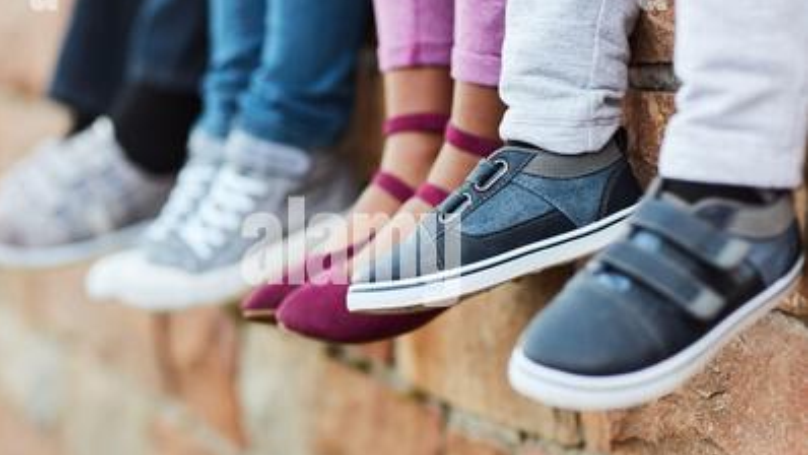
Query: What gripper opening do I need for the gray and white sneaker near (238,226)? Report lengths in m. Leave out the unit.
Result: 0.07
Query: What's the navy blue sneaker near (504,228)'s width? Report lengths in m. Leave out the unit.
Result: 0.07
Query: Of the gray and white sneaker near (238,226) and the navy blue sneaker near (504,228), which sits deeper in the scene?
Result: gray and white sneaker
